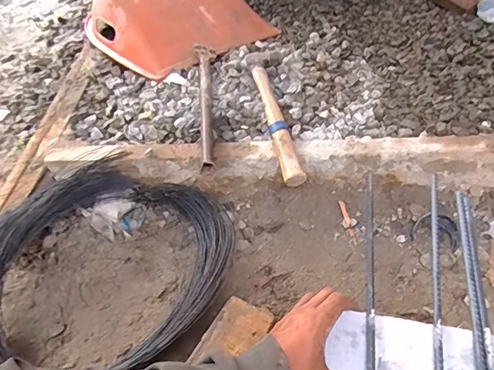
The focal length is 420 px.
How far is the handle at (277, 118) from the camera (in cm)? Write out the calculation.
Endpoints: (253, 66), (298, 186)
Actual span: about 24.2 cm
Span in the image = sqrt((298 - 253)^2 + (186 - 66)^2) = 128 px
Distance = focal length * actual span / span in the image = 420 * 24.2 / 128 = 79.4 cm
